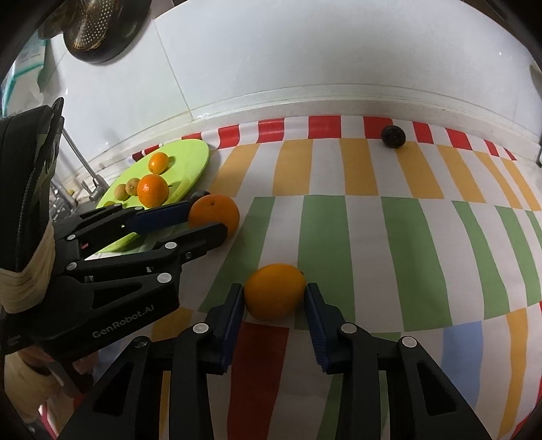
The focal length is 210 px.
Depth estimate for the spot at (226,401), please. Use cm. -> roughly 9.3 cm
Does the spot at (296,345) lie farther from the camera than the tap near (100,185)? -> no
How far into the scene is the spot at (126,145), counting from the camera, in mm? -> roughly 331 mm
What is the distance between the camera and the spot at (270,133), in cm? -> roughly 26.4 cm
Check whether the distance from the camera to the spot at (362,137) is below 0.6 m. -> yes
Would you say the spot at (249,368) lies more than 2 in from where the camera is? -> yes
